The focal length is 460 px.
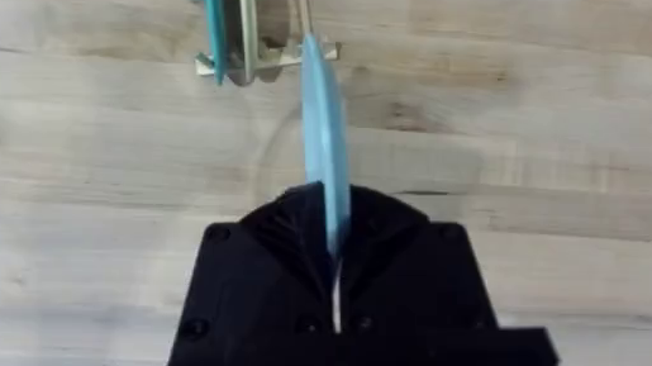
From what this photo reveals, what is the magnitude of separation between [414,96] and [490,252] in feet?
0.557

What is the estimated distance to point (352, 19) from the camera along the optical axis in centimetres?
42.4

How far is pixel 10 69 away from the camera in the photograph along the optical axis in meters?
0.414

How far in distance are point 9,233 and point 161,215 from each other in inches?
5.44

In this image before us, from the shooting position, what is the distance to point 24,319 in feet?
1.444

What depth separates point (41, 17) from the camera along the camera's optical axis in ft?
1.347

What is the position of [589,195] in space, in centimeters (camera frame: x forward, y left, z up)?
(45.4, -25.9, -1.2)

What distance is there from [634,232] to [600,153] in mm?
87

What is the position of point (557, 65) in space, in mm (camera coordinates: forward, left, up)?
(439, -223, 114)

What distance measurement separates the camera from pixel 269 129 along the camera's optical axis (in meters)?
0.431

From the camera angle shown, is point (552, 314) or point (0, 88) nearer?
point (0, 88)

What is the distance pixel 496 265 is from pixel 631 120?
7.62 inches

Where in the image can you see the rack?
(257,17)

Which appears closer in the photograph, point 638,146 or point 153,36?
point 153,36

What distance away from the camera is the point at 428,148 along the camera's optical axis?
44.1 centimetres

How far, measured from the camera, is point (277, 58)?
410 millimetres

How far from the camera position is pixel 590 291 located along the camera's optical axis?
46.5 centimetres
